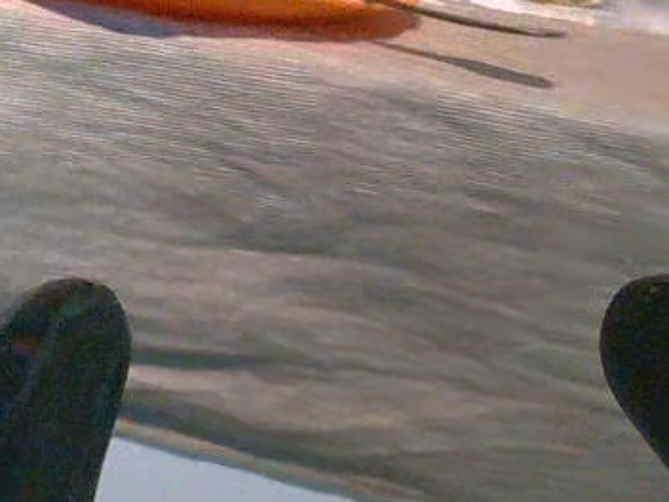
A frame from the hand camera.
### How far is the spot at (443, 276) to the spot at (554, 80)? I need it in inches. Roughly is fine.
Best guess: 3 inches.

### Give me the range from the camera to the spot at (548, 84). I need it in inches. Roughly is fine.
I'd say 11 inches.

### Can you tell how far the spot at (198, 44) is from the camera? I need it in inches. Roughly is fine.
Looks like 10 inches.

